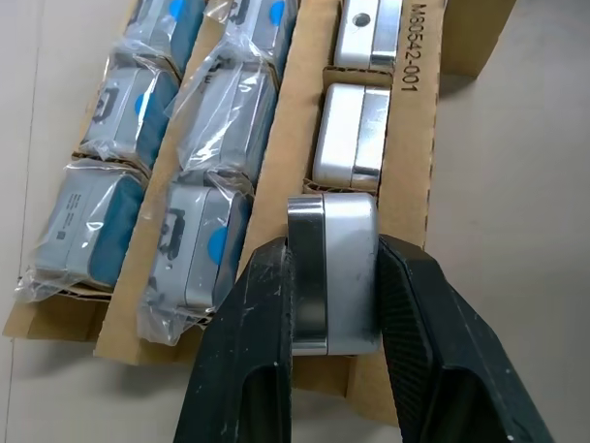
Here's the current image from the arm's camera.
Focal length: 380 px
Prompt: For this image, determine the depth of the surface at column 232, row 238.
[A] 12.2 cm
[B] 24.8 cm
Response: A

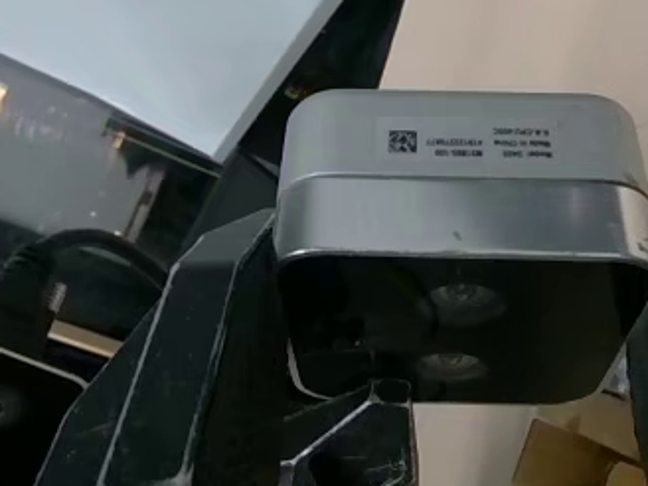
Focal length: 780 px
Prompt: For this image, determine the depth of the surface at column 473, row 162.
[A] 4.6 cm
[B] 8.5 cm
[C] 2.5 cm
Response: B

